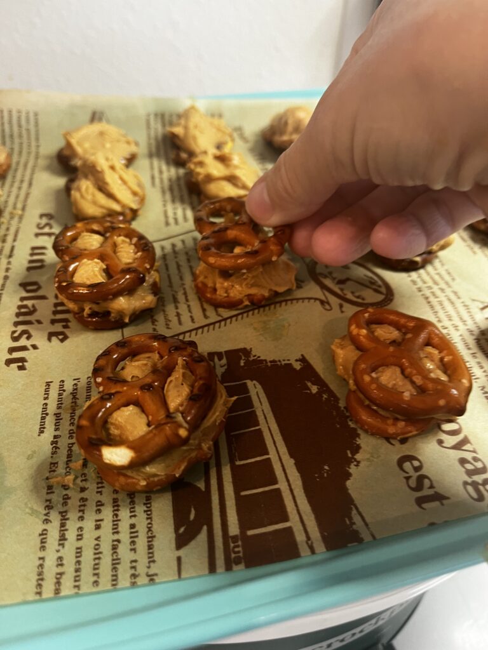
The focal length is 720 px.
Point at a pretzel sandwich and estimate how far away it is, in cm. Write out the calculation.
Position in the image: (152, 412)
Endpoints: (114, 486), (188, 342)
Size in the image = √((188 - 114)² + (486 - 342)²) = 162 px
True size ≈ 4.4 cm
Distance = focal length × true size / size in the image = 720 × 4.4 / 162 = 19.6 cm
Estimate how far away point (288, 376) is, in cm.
22.6
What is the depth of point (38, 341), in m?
0.234
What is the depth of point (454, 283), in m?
0.259
